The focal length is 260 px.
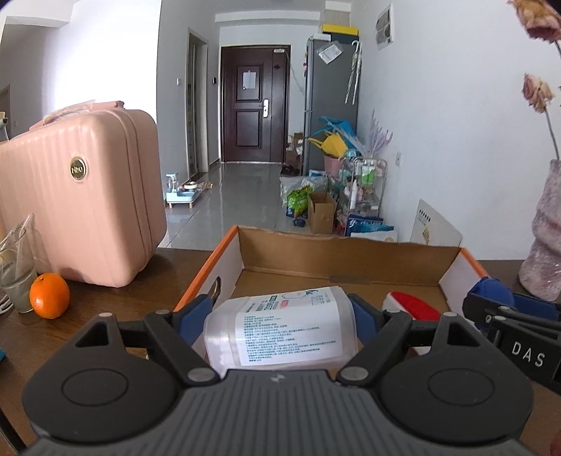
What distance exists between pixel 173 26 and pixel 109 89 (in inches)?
38.49

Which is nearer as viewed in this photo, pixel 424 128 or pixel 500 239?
pixel 500 239

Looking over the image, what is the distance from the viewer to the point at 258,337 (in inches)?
4.43

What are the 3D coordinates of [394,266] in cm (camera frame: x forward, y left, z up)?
(34.3, -16.3, -4.5)

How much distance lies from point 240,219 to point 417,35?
2109mm

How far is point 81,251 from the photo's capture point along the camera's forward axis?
27.7 centimetres

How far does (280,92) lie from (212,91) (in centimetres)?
114.4

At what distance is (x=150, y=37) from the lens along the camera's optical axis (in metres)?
1.773

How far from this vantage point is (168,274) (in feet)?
1.183

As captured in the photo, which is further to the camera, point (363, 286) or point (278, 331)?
point (363, 286)

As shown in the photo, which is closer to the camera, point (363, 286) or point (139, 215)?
point (139, 215)

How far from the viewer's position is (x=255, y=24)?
11.064 ft

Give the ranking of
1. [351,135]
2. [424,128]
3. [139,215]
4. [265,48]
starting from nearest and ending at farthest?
[139,215], [424,128], [351,135], [265,48]

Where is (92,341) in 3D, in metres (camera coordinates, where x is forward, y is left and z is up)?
(0.072, 0.068, -0.039)

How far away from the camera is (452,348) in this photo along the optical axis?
6.2 centimetres

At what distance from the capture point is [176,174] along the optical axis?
2673mm

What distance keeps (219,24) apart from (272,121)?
2.053 metres

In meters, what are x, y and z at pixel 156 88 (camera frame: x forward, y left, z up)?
(2.054, 1.184, 1.407)

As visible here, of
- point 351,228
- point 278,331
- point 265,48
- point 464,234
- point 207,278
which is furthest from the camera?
point 265,48

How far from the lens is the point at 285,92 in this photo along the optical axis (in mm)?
4006

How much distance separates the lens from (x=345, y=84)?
7.894ft

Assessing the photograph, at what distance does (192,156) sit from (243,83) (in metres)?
1.719

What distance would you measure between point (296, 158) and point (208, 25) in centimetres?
262.3
